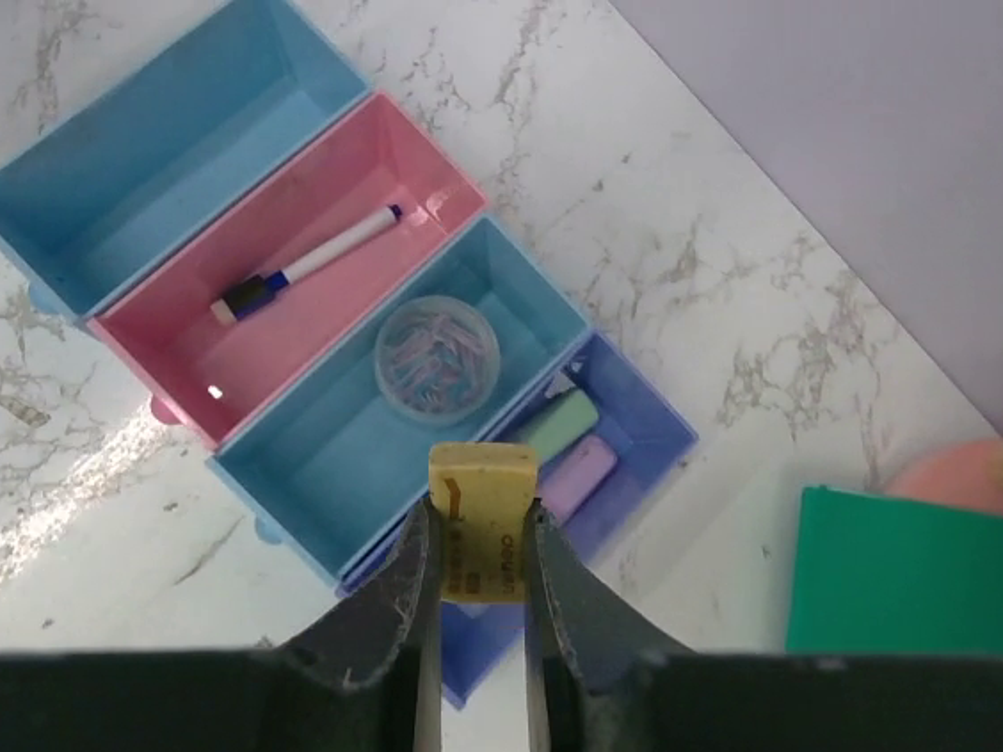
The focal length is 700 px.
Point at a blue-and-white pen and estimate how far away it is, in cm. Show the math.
Location: (256, 292)
Opposite edges: (216, 314), (401, 211)
Size in pixels = sqrt((401 - 216)^2 + (314 - 211)^2) = 212 px
Physical size ≈ 11.1 cm
Depth = focal length * physical size / size in pixels = 700 * 11.1 / 212 = 36.7 cm
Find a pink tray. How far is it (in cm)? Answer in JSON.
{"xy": [212, 374], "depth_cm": 35.9}
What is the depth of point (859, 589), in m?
0.379
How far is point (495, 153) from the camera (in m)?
0.401
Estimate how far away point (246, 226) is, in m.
0.319
